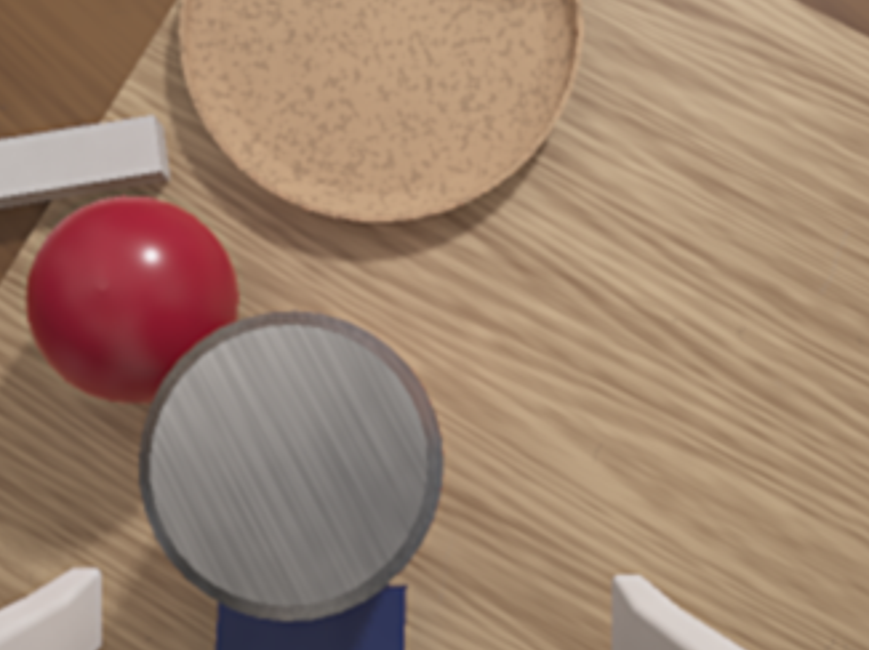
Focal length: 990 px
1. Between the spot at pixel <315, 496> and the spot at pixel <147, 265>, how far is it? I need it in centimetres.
10 centimetres.
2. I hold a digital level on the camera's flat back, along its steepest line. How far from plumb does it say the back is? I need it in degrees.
83 deg.
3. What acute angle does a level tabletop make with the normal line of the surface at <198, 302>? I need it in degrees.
38 deg.
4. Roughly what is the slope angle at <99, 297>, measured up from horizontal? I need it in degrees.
7 deg.
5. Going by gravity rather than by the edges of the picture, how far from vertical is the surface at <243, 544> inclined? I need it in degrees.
90 deg.
